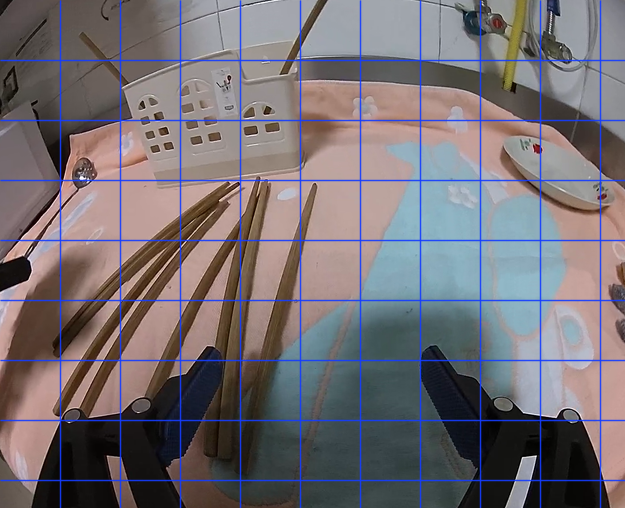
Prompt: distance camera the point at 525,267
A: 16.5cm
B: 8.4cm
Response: A

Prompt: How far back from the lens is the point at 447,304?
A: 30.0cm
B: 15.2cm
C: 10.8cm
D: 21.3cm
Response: B

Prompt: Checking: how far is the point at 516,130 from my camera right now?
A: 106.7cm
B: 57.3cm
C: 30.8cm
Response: C

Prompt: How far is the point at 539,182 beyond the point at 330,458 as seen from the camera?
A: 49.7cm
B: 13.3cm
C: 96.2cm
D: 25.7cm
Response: B

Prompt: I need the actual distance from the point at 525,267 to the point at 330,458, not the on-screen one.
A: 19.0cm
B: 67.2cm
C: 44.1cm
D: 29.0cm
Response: A

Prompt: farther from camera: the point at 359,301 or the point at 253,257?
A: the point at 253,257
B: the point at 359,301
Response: A

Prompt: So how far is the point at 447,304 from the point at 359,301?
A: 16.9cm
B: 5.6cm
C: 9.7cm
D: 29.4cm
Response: B

